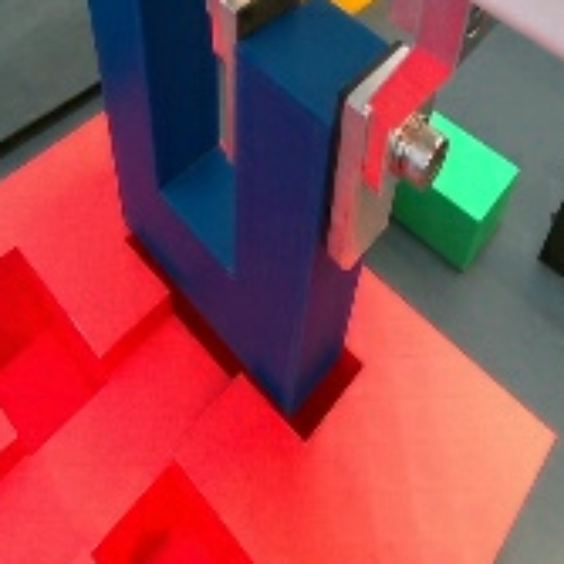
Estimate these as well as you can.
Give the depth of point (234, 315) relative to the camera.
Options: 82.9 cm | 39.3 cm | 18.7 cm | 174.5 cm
18.7 cm
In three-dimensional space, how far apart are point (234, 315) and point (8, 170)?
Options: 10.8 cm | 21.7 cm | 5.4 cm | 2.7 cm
21.7 cm
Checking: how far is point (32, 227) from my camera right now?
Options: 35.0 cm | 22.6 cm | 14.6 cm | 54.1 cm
22.6 cm
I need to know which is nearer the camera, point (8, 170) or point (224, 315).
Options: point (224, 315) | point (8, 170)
point (224, 315)
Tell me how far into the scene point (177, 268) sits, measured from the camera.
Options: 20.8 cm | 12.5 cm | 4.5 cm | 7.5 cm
20.8 cm
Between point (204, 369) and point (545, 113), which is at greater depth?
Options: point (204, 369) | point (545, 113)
point (545, 113)
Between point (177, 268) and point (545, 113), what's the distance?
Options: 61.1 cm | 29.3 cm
29.3 cm
